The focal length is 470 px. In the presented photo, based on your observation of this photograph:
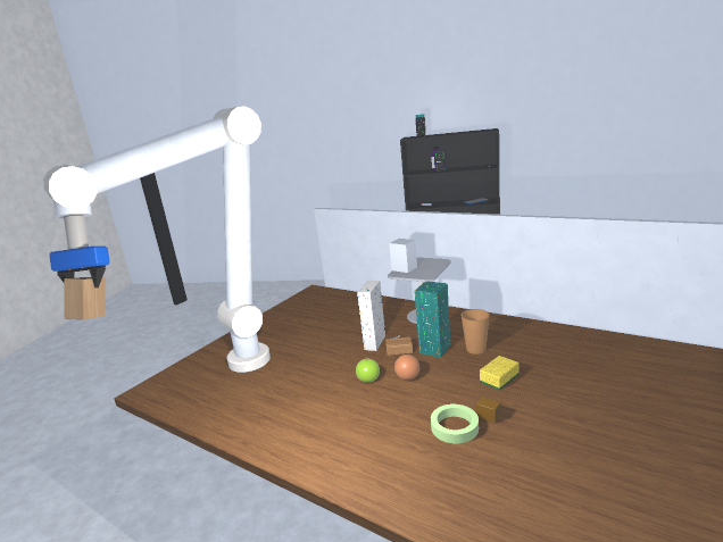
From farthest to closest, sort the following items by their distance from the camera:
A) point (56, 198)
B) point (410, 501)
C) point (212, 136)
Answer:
point (212, 136)
point (56, 198)
point (410, 501)

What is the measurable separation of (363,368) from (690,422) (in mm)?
731

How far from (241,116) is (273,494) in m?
1.367

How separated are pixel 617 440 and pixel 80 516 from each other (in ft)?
6.171

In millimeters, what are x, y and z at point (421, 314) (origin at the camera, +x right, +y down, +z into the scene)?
(168, 122, 1312)

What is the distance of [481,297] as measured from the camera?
1672mm

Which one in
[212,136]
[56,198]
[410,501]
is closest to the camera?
[410,501]

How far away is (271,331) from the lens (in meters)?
1.610

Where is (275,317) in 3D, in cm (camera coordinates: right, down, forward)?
(-31.5, 17.1, 171.3)

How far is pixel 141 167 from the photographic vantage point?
113.3 centimetres

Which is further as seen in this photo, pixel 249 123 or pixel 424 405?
pixel 249 123

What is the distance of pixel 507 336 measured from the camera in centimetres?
139.8

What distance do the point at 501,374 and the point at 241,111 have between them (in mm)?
934

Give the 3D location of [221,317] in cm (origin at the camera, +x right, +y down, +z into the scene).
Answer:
(-41.0, 13.6, 136.4)

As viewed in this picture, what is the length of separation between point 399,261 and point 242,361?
568mm

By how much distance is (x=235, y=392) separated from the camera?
127.6 centimetres

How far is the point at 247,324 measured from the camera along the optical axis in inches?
52.57

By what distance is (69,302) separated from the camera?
1.070m

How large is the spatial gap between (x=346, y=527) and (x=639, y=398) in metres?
1.044

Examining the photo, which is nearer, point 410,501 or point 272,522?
point 410,501

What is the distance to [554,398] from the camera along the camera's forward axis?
110.5 cm

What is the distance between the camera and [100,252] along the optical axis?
3.562 ft
